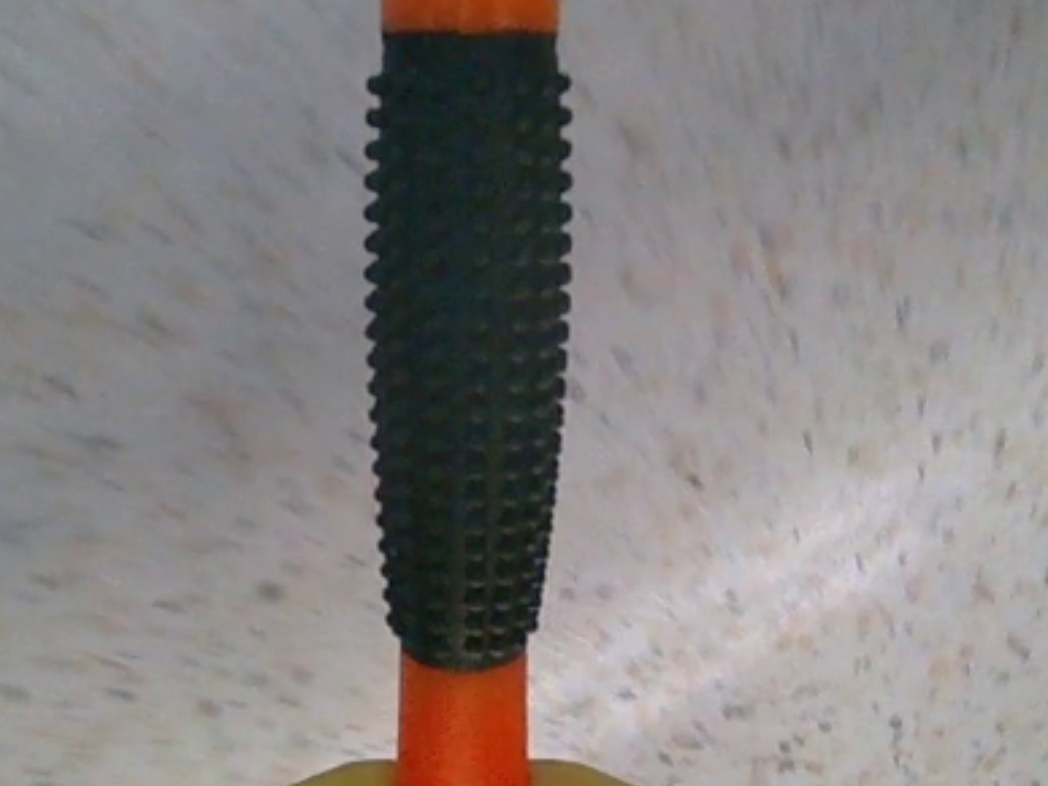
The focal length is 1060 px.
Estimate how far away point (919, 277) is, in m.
0.187
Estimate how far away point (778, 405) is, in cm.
18.7
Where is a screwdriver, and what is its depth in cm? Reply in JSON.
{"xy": [467, 180], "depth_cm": 7.2}
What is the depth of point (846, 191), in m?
0.184
